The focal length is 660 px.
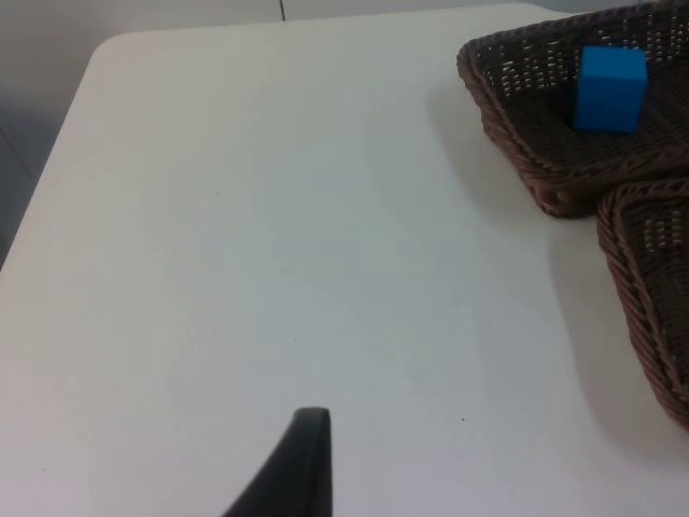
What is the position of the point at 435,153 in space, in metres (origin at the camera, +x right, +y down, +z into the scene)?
(0.078, -0.104, 0.586)

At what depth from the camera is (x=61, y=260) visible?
539 mm

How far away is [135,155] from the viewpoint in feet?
2.02

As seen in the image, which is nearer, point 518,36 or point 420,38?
point 518,36

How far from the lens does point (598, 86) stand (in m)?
0.53

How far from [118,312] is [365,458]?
0.22m

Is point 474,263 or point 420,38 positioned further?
point 420,38

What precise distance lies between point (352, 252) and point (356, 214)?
41mm

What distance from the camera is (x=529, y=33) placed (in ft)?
1.87

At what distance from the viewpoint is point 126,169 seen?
1.987 ft

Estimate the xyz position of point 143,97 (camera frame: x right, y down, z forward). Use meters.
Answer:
(-0.207, -0.176, 0.675)

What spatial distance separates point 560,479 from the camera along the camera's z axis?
394 millimetres

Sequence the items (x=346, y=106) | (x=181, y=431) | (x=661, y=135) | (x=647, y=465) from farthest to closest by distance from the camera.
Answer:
(x=346, y=106), (x=661, y=135), (x=181, y=431), (x=647, y=465)

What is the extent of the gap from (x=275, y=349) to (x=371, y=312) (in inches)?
2.95

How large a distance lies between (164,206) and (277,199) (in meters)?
0.10

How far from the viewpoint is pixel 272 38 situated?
0.73m

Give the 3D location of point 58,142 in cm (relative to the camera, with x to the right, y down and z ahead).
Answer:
(-27.7, -12.3, 63.8)

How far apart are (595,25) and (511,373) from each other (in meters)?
0.33

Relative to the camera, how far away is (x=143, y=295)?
50.9 cm

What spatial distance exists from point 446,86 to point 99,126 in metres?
0.34

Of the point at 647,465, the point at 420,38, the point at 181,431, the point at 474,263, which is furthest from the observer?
the point at 420,38

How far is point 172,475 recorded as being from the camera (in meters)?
0.41

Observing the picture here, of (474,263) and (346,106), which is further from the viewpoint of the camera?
(346,106)
